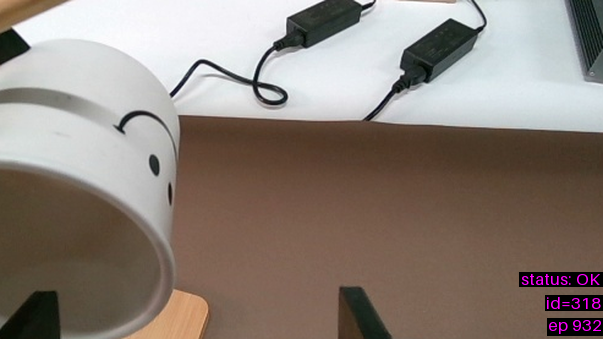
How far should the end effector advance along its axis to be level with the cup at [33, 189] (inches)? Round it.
1 inch
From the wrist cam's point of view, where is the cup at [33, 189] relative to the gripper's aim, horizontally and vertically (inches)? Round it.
3 inches left; 1 inch up
